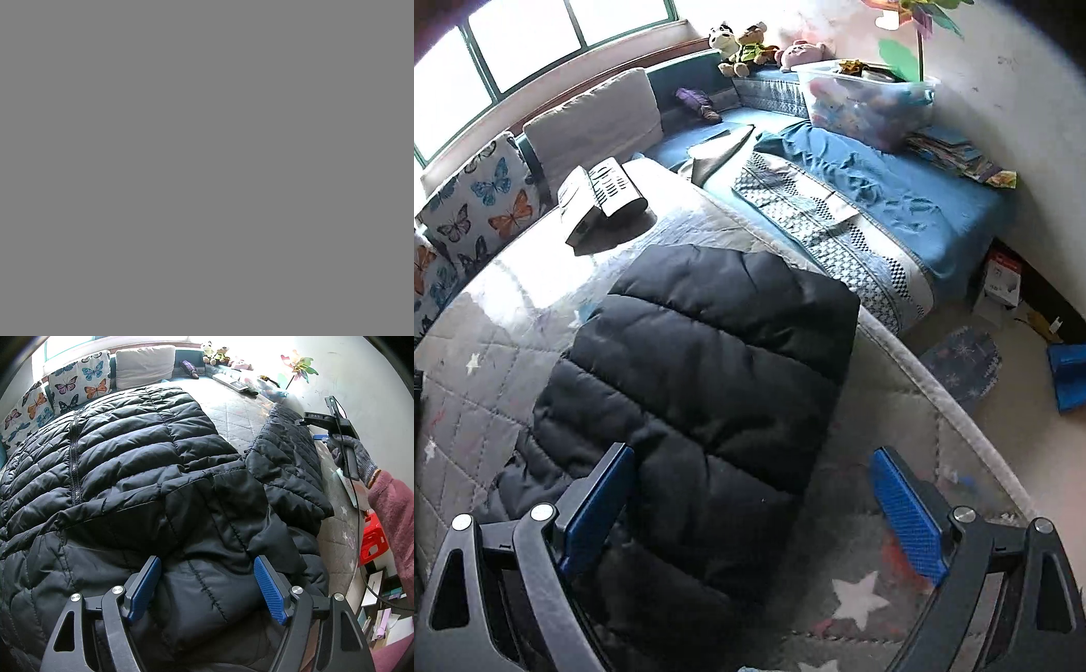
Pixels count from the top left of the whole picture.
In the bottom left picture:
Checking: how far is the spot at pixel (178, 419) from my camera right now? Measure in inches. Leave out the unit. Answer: 7.8
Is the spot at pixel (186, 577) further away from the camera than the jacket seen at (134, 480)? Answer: no
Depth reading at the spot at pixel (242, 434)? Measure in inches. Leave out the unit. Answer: 10.1
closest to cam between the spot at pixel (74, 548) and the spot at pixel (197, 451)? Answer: spot at pixel (74, 548)
